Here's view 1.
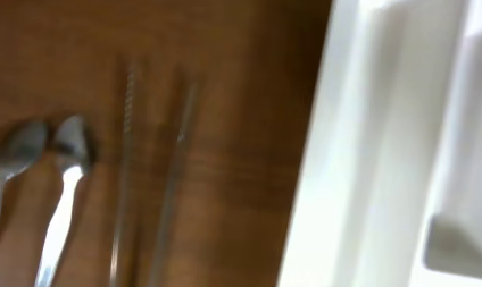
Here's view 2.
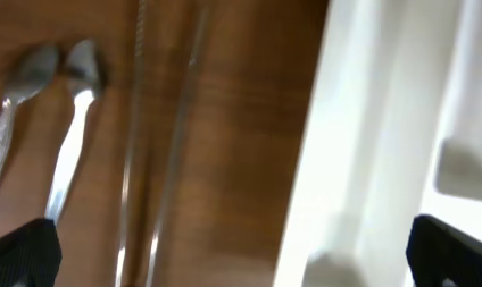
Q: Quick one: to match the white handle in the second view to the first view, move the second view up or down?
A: down
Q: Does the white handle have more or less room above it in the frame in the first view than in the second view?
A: more
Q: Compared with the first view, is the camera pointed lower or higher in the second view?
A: lower
